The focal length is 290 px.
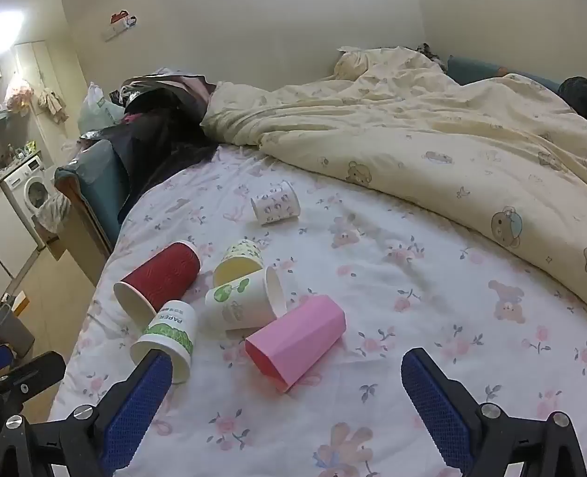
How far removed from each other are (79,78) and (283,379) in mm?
4086

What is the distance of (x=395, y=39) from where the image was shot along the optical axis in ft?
4.192

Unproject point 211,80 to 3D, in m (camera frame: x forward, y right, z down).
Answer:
(1.363, -0.434, -0.876)

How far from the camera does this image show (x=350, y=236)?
44.5cm

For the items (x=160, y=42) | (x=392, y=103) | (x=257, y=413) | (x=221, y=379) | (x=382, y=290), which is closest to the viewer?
(x=257, y=413)

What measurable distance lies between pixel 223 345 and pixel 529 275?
411mm

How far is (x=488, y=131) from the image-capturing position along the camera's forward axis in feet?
1.653

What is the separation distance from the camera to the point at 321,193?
0.564 metres

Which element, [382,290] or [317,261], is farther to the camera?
[317,261]

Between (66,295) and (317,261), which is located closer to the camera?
(317,261)

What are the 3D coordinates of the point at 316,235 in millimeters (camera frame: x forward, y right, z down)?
(469, 37, -5)

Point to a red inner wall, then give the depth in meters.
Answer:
(265, 362), 0.249 meters

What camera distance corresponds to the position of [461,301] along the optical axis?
295 mm

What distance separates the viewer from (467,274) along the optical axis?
320mm

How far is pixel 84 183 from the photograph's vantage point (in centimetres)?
49.4

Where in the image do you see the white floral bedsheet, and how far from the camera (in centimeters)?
(345, 474), 17.9 centimeters

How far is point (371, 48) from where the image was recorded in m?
1.313

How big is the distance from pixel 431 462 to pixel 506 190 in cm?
36.4

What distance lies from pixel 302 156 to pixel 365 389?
511 mm
